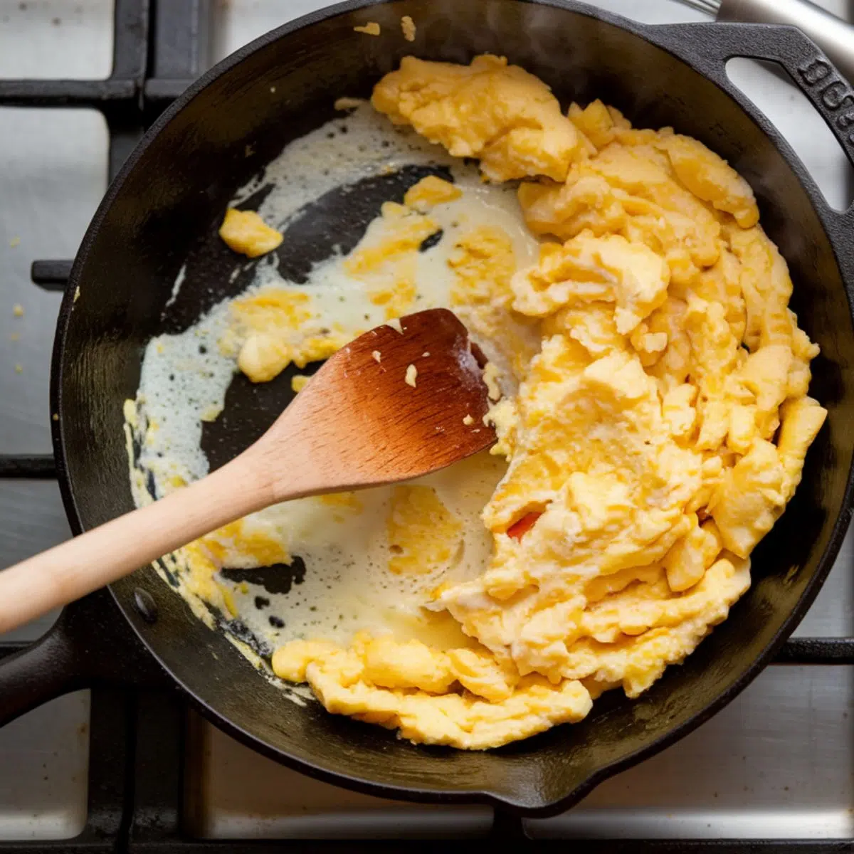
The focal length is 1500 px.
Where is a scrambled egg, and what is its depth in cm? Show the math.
Position in the image: (584, 414)
Edges: (533, 731), (630, 127)
Size in pixels = √((630 − 533)² + (731 − 127)²) = 612 px
True size ≈ 19.5 cm
Distance = focal length × true size ÷ size in pixels = 1500 × 19.5 ÷ 612 = 47.8 cm
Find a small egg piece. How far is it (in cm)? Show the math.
Position in the image: (248, 233)
Edges: (222, 221), (277, 246)
Size in pixels = √((277 − 222)² + (246 − 221)²) = 60 px
True size ≈ 2.1 cm
Distance = focal length × true size ÷ size in pixels = 1500 × 2.1 ÷ 60 = 52.5 cm
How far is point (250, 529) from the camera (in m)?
0.501
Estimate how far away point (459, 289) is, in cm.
50.8
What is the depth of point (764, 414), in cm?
46.7
